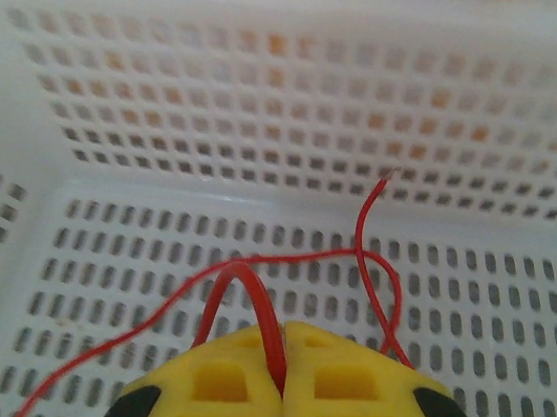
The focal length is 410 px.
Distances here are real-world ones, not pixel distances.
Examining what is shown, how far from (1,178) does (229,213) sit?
0.328ft

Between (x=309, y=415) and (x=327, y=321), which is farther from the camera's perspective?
(x=327, y=321)

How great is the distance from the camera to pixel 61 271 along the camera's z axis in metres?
0.19

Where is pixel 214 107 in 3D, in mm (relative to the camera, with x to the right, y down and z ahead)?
(-27, -42, 171)

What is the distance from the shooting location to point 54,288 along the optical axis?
190 mm

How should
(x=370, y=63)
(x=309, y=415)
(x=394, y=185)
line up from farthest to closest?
(x=394, y=185) > (x=370, y=63) > (x=309, y=415)

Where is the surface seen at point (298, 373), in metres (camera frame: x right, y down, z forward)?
(0.003, 0.027, 0.069)

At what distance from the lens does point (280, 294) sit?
0.620 feet

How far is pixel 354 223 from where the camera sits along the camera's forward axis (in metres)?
0.20

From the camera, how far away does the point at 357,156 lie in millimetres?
183

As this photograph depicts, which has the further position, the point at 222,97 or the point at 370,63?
the point at 222,97

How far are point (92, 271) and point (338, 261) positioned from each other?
11.5cm

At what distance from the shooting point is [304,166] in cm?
19.2

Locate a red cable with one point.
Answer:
(262, 291)

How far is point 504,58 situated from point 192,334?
16.3 cm

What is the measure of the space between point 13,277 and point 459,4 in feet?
0.69

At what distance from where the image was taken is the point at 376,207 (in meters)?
0.20

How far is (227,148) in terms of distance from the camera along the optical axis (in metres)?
0.19
